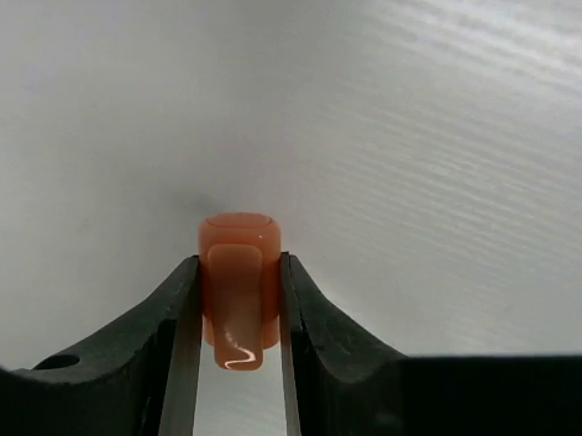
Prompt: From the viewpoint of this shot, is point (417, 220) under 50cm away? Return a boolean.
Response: True

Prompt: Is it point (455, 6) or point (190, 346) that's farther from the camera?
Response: Point (455, 6).

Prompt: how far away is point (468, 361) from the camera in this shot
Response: 3.5cm.

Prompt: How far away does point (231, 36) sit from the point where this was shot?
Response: 18.5cm.

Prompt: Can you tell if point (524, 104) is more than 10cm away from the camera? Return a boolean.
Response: True

